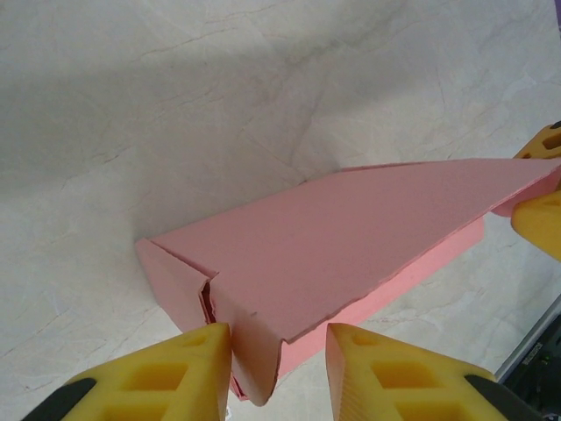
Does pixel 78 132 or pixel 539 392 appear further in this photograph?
pixel 539 392

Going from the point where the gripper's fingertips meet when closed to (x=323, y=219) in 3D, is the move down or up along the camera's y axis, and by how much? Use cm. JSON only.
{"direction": "up", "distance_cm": 3.2}

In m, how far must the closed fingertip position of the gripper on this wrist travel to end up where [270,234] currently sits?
0.056

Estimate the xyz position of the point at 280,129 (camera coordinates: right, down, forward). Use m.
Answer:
(0.003, -0.056, 0.236)

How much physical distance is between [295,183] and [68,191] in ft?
0.453

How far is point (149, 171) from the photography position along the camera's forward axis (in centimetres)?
19.2

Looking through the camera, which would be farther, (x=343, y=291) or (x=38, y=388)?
(x=38, y=388)

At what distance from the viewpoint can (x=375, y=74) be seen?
28.3 centimetres

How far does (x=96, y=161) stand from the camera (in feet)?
0.586

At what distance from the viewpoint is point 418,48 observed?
313 mm

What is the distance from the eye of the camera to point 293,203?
0.188 meters

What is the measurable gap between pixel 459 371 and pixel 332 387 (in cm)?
3.3

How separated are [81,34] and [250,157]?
0.112m

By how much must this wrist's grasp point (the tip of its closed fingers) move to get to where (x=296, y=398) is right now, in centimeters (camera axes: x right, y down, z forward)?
(1.4, 9.7, 14.9)

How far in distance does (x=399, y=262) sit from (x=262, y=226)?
0.255 ft

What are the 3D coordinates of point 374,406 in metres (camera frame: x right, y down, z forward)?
(0.016, 0.031, 0.055)

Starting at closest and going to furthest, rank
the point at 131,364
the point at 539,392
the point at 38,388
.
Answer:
the point at 131,364
the point at 38,388
the point at 539,392

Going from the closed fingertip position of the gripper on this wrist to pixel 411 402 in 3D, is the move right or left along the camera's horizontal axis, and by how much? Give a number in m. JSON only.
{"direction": "right", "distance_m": 0.022}

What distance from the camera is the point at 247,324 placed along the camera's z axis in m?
0.087

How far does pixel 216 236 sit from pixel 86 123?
0.092m

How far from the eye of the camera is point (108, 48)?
0.596 ft

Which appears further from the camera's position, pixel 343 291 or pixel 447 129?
pixel 447 129

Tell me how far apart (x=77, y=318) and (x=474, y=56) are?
0.423 metres

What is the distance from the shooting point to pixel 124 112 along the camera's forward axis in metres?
0.186

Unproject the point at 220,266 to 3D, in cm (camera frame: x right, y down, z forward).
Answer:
(-1.9, 1.9, 12.1)

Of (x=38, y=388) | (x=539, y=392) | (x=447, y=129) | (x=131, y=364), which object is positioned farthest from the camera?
(x=539, y=392)

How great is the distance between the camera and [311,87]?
250 mm
